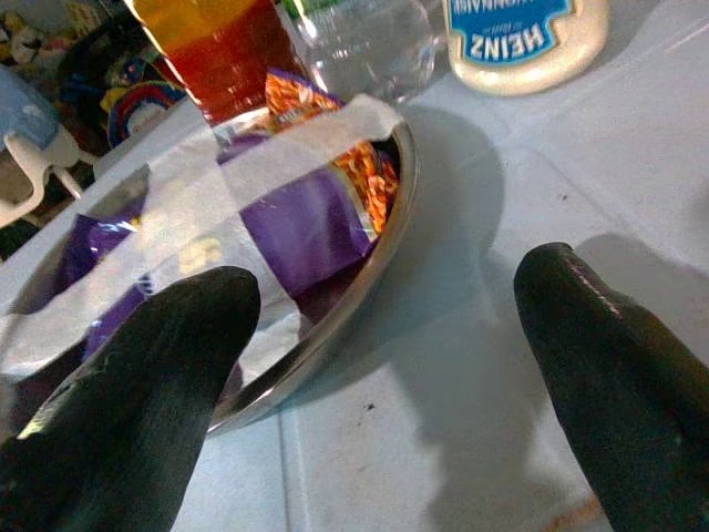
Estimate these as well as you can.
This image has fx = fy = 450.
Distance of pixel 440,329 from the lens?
In camera coordinates, pixel 440,329 has a depth of 12.6 centimeters.
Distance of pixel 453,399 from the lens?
In camera coordinates, pixel 453,399 has a depth of 11.1 centimeters.
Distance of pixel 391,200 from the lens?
In camera coordinates, pixel 391,200 has a depth of 13.3 centimeters.
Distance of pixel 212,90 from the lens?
In camera coordinates, pixel 212,90 has a depth of 21.8 centimeters.
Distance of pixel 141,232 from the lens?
In camera coordinates, pixel 141,232 has a depth of 15.5 centimeters.
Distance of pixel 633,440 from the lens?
In camera coordinates, pixel 633,440 has a depth of 6.6 centimeters.
